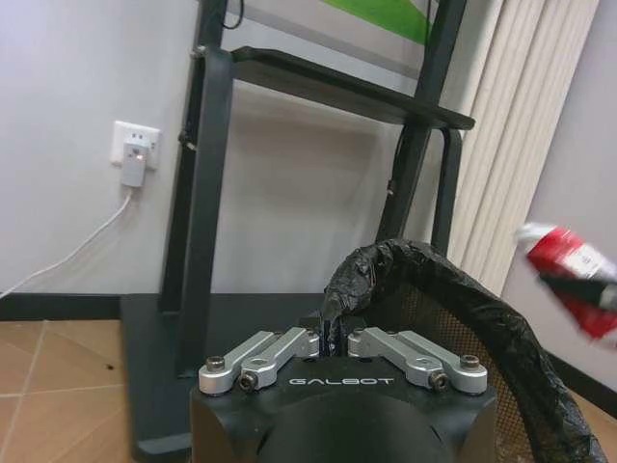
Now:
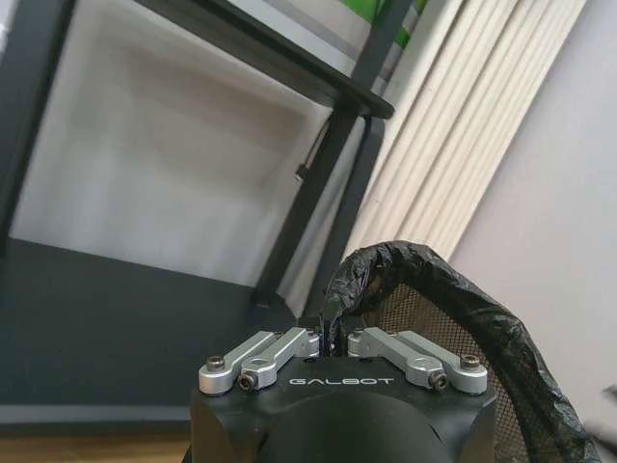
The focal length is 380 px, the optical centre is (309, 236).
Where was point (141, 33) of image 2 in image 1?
[240, 101]
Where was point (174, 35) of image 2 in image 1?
[265, 96]
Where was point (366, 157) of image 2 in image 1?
[452, 164]
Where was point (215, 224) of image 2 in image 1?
[316, 246]
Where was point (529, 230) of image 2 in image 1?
[596, 192]
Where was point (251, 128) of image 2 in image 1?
[334, 157]
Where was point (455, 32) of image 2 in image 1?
[499, 35]
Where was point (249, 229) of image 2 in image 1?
[343, 243]
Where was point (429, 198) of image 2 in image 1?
[497, 182]
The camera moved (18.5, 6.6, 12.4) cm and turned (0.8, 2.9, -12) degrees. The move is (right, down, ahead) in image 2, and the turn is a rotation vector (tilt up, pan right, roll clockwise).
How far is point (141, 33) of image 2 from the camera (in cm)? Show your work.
In image 1: (240, 101)
Lens distortion: small
With the camera's turn undone = (240, 101) rotated by (-0.8, -2.9, 12) degrees = (250, 92)
Shift in x = 250 - 141 = 109 px
Pixels from centre = 250 - 309 = -59 px
Depth = (focal length * move right - pixels from centre * move ahead) / shift = (380 * 18.5 - (-59) * 12.4) / 109 = (7030 - (-731.6)) / 109 = 7761.6 / 109 = 71.2 cm
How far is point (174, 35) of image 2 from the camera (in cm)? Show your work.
In image 1: (265, 96)
Lens distortion: small
With the camera's turn undone = (265, 96) rotated by (-0.8, -2.9, 12) degrees = (275, 93)
Shift in x = 275 - 174 = 101 px
Pixels from centre = 275 - 309 = -34 px
Depth = (focal length * move right - pixels from centre * move ahead) / shift = (380 * 18.5 - (-34) * 12.4) / 101 = (7030 - (-421.6)) / 101 = 7451.6 / 101 = 73.8 cm
